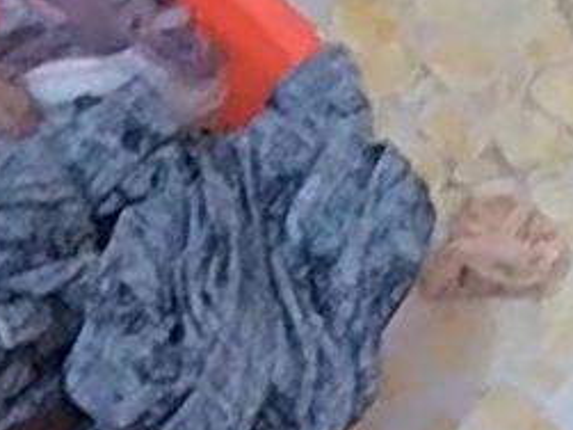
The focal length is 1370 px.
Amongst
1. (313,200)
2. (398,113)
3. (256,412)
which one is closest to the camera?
(256,412)

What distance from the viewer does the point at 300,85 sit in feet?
2.382

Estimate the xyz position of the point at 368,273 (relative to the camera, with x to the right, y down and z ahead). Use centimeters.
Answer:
(4.1, 2.9, 67.3)

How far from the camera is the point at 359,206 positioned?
2.240 ft

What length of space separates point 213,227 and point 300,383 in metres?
0.088

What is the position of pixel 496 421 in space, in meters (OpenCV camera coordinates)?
(0.124, 0.122, 0.804)

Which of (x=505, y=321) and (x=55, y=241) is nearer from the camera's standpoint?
(x=55, y=241)

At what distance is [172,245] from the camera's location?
679mm

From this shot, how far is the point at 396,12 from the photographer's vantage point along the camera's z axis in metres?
0.922

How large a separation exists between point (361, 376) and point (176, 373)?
0.312 feet

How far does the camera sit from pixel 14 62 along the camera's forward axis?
77.5 cm

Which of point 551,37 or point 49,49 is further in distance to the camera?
point 551,37

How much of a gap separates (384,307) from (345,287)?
0.022 m

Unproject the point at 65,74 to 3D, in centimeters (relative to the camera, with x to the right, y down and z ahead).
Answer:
(-12.4, -7.9, 77.0)

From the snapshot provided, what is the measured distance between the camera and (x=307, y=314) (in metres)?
0.666

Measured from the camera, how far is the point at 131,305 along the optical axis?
631 mm

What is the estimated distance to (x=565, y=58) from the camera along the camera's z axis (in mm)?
905

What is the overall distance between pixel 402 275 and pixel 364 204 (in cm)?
4.0

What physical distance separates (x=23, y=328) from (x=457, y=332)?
0.291 meters

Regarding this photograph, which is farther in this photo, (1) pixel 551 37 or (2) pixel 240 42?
(1) pixel 551 37

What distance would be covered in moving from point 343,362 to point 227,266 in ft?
0.241

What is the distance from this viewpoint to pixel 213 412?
0.612m

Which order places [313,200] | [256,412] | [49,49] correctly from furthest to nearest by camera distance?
[49,49] > [313,200] > [256,412]
